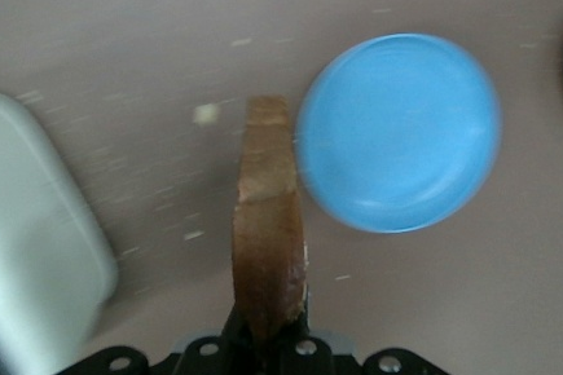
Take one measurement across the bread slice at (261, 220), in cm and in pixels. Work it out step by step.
Real span ≈ 1.8 cm
Edges: (233, 220), (300, 220)
Span in the image = 300 - 233 = 67 px
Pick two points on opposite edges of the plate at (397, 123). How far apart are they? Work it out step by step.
Real span ≈ 19.9 cm
Edges: (398, 34), (398, 230)
Span in the image = 230 - 34 = 196 px
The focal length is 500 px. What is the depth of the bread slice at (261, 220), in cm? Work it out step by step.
Distance = focal length · real span / span in the image = 500 · 1.8 / 67 = 13.4 cm
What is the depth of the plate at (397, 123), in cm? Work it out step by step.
Distance = focal length · real span / span in the image = 500 · 19.9 / 196 = 50.8 cm
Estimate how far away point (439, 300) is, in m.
0.561
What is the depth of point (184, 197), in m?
0.489
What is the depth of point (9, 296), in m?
0.319
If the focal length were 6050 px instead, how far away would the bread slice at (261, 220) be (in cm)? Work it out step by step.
Distance = focal length · real span / span in the image = 6050 · 1.8 / 67 = 162.5 cm
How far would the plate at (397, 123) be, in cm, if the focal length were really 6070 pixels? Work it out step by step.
Distance = focal length · real span / span in the image = 6070 · 19.9 / 196 = 616.3 cm
